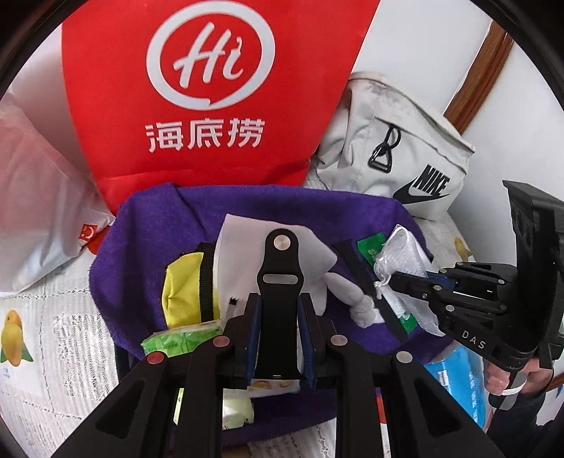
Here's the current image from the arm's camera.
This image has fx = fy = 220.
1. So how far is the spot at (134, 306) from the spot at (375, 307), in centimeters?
22.0 centimeters
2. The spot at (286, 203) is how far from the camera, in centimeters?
21.9 centimeters
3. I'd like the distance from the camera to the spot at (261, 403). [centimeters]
12.7 centimeters
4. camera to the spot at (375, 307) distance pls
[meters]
0.200 meters
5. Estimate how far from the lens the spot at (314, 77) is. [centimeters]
12.7 centimeters
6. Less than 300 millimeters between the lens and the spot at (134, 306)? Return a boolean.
true
